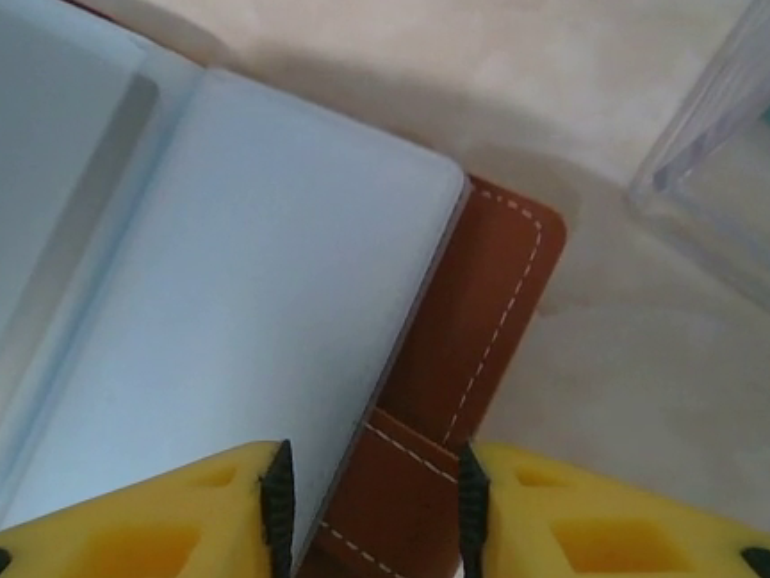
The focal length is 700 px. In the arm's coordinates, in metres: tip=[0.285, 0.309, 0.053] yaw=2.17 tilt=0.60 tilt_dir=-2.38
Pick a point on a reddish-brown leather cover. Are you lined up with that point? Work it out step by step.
Reddish-brown leather cover: at (489, 311)
Spot straight below the gripper: (387, 453)
Error right in the image ≈ 0.016 m
Error up in the image ≈ 0.022 m
Image right, in the arm's axes = (cos(yaw), sin(yaw)) = (cos(2.17), sin(2.17)) = (-0.564, 0.826)
Image up, in the arm's axes = (-sin(yaw), cos(yaw)) = (-0.826, -0.564)
Move = error right * image right + error up * image up = 0.016 * (-0.564, 0.826) + 0.022 * (-0.826, -0.564) = (-0.027, 0.001) m
New position = tip + move = (0.285, 0.309) + (-0.027, 0.001) = (0.258, 0.310) m
Length of the move = sqrt((-0.027)^2 + 0.001^2) = 0.027 m
Lined up (within 0.02 m)? 0.027 >= 0.02, so no
